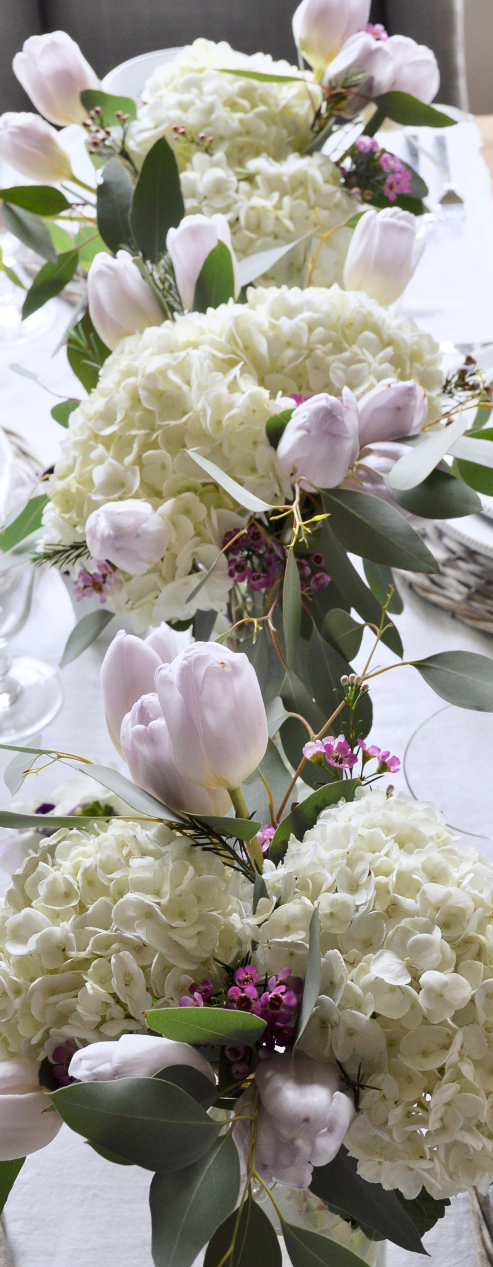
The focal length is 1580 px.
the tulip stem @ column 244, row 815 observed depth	64.0 cm
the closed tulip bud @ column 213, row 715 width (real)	3.7 cm
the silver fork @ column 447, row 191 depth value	174.6 cm
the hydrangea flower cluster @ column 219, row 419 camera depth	79.3 cm
